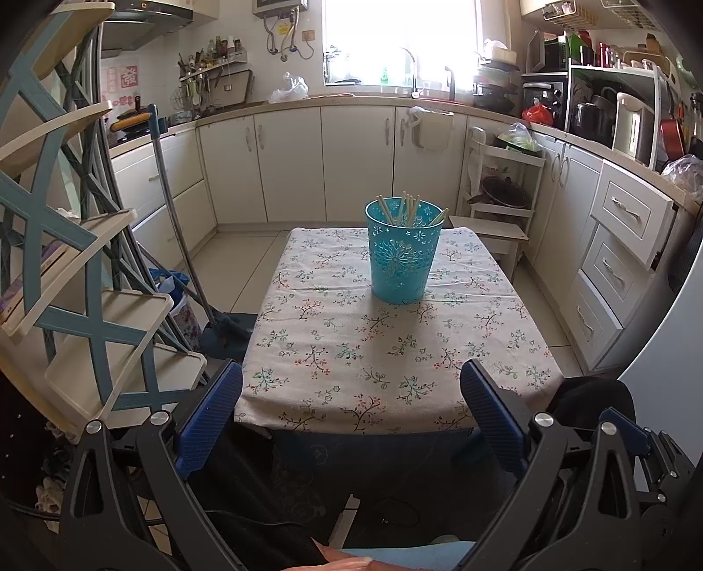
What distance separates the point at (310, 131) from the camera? 1.23 m
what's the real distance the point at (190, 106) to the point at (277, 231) 1.22 m
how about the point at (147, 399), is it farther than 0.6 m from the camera no
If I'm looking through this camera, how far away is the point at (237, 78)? 1.35 m
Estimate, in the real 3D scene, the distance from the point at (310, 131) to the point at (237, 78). 0.87 m
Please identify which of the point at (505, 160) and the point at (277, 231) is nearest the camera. the point at (505, 160)
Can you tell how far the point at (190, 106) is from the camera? 1.39 m
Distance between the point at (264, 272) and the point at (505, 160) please 1.39 m
